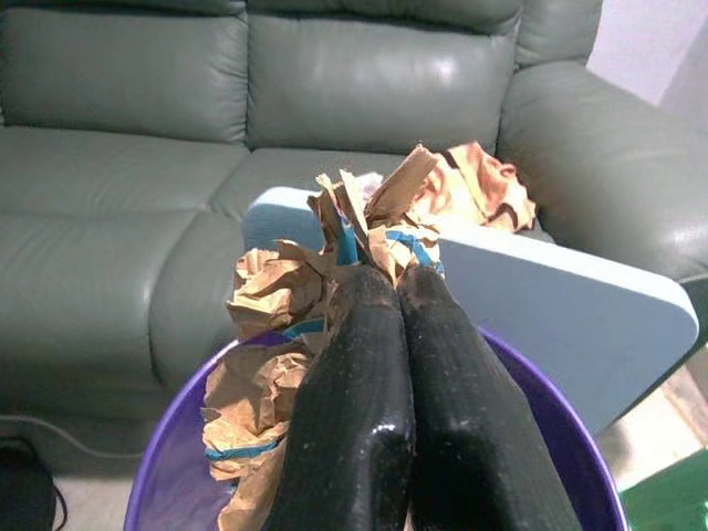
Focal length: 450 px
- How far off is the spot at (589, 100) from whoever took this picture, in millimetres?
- 783 millimetres
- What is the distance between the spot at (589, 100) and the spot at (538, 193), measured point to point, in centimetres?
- 20.8 centimetres
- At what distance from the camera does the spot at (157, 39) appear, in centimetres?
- 87.7 centimetres
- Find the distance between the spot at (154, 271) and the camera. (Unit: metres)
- 0.612 metres
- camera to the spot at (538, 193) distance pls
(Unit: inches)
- 29.0 inches
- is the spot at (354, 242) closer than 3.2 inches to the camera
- No
